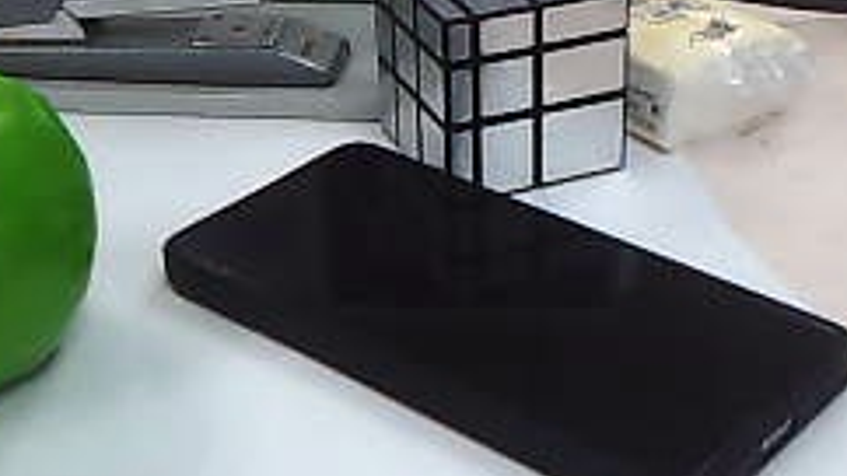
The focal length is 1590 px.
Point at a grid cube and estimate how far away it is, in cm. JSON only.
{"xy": [502, 33], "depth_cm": 43.5}
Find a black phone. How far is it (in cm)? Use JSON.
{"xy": [572, 348], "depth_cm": 37.2}
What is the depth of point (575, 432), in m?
0.346
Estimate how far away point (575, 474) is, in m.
0.344
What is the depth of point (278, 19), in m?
0.529
